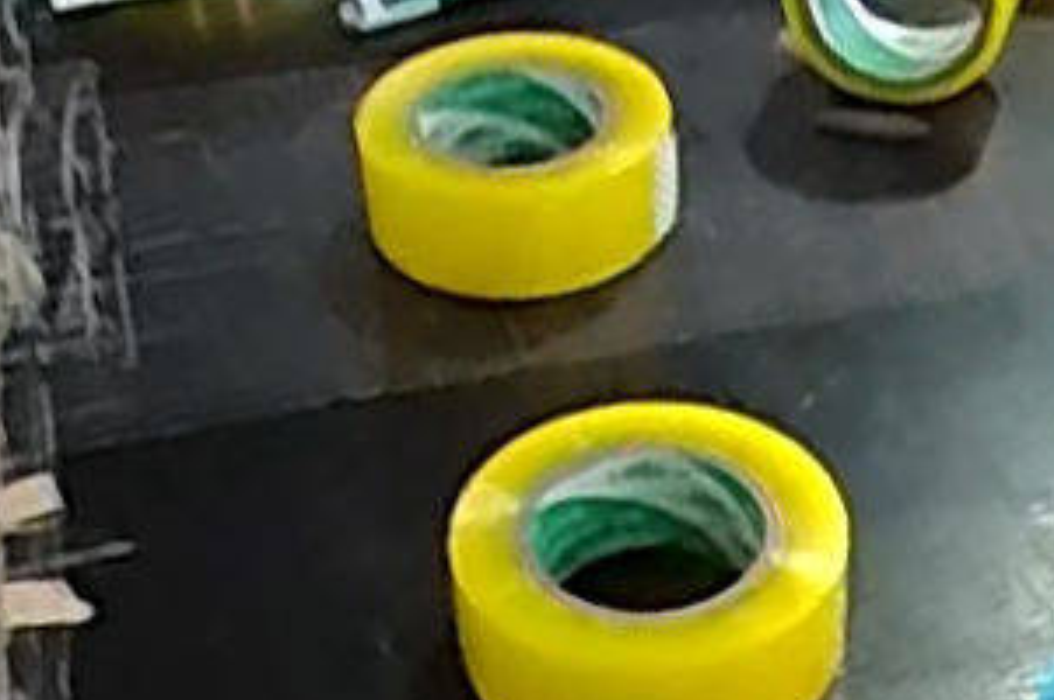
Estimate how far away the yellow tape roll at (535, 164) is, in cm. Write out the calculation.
Edges: (355, 160), (678, 160)
True size ≈ 13.1 cm
Size in pixels = 678 - 355 = 323 px
Focal length ≈ 2110 px
Depth = focal length × true size / size in pixels = 2110 × 13.1 / 323 = 85.6 cm
